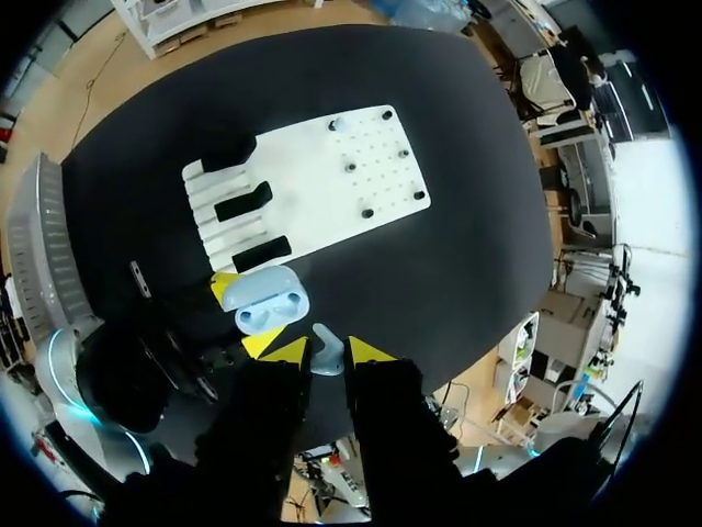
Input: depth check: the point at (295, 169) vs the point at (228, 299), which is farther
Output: point at (295, 169)
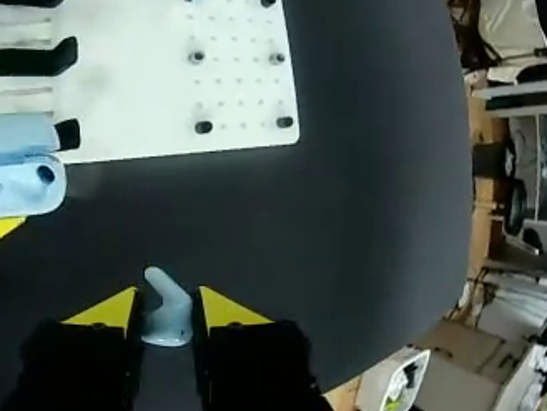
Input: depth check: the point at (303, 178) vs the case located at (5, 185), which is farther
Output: point at (303, 178)
